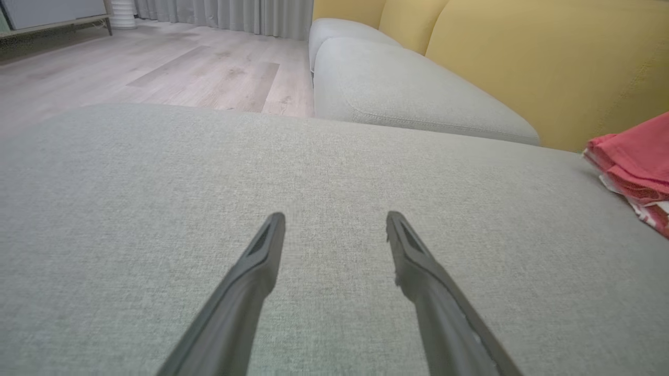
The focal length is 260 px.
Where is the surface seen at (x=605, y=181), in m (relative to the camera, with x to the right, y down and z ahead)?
(0.372, -0.024, 0.332)

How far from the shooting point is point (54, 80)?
4.044 feet

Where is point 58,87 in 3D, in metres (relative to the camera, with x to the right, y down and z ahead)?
(-1.358, -0.546, 1.171)

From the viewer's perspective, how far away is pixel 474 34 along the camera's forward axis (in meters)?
1.037

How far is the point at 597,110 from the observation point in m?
0.575

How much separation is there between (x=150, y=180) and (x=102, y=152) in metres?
0.081

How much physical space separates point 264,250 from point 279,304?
0.084 m

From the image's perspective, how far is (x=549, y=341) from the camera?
0.158 m

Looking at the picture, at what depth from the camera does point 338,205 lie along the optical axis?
22.0cm

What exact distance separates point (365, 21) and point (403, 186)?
2.717 m

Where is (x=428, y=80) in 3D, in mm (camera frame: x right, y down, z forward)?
(281, -354, 751)

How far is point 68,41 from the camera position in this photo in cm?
180.0

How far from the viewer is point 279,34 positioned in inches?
125.60

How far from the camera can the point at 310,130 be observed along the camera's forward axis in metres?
0.338

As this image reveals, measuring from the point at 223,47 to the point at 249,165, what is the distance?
8.670 ft

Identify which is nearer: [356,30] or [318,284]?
[318,284]

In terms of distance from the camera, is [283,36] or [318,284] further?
[283,36]

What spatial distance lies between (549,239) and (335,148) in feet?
0.760

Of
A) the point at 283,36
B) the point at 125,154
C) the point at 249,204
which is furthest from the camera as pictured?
the point at 283,36

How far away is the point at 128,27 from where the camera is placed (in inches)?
94.05

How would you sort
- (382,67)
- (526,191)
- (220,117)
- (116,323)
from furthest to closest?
(382,67) > (220,117) > (526,191) > (116,323)

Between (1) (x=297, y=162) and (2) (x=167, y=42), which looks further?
(2) (x=167, y=42)

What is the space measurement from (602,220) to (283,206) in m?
0.346
